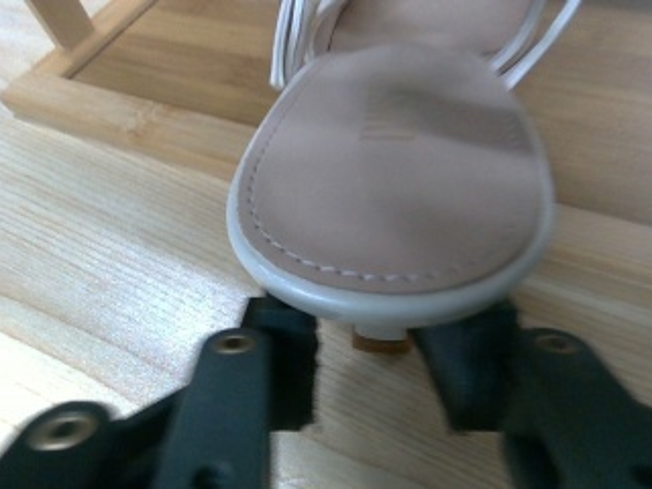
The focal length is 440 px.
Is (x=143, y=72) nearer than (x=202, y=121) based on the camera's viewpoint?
No

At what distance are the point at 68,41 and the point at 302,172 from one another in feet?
0.572

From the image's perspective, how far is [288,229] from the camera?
86 mm

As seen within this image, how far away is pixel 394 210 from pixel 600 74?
0.416ft

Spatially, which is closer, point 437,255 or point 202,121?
point 437,255

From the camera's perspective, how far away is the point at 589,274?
0.393 feet

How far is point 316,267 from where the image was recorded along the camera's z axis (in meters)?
0.080

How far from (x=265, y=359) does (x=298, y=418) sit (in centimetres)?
1.7

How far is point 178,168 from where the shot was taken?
6.59 inches

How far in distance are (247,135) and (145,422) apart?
116 millimetres

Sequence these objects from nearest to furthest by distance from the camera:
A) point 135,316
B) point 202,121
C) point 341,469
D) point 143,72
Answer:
point 341,469
point 135,316
point 202,121
point 143,72

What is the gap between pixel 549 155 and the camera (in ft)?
0.470

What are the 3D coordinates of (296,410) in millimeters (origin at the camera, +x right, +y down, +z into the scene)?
(-5, 30, 79)

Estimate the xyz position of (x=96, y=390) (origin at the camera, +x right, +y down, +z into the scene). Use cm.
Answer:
(-6.5, 4.1, 12.4)

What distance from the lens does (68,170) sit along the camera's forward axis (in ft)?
0.574

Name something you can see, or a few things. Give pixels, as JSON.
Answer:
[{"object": "sandal", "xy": [392, 174]}]

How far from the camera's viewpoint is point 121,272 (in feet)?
0.477

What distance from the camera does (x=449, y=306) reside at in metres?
0.075
